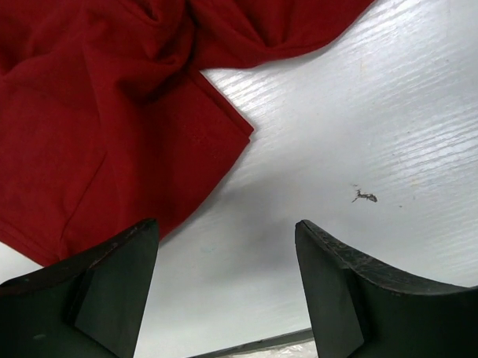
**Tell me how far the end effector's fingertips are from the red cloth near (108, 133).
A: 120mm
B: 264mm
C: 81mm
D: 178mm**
C: 81mm

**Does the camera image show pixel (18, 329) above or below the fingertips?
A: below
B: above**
A: below

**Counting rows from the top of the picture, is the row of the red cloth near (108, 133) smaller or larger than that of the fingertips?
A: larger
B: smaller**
B: smaller

